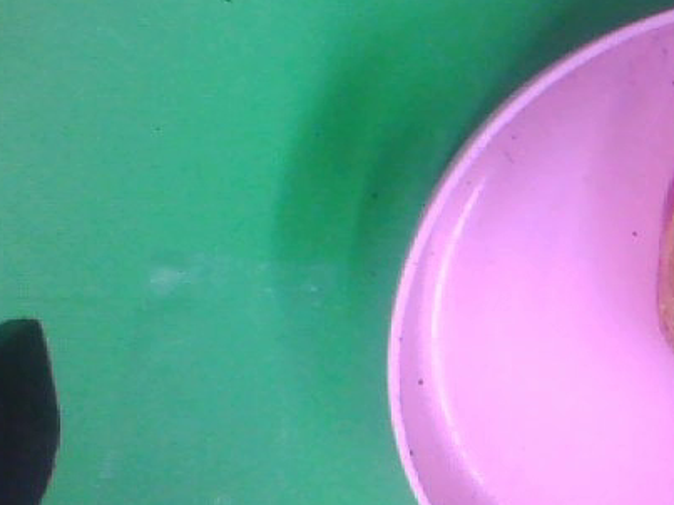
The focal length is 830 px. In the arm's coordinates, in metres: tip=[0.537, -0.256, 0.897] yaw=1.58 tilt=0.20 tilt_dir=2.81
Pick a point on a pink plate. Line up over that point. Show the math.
Pink plate: pixel (554, 465)
Where the gripper would land: (313, 178)
Gap right in the picture ≈ 0.076 m
Gap up in the picture ≈ -0.094 m
Picture right, in the arm's axes = (cos(yaw), sin(yaw)) = (cos(1.58), sin(1.58)) = (-0.009, 1.000)
Picture up, in the arm's axes = (-sin(yaw), cos(yaw)) = (-1.000, -0.009)
Move = gap right × picture right + gap up × picture up = 0.076 × (-0.009, 1.000) + (-0.094) × (-1.000, -0.009) = (0.093, 0.077) m
New position = tip + move = (0.537, -0.256) + (0.093, 0.077) = (0.630, -0.179) m
Distance to move = √(0.093² + 0.077²) = 0.121 m
Lined up to begin with (within 0.02 m)? 0.121 ≥ 0.02, so no
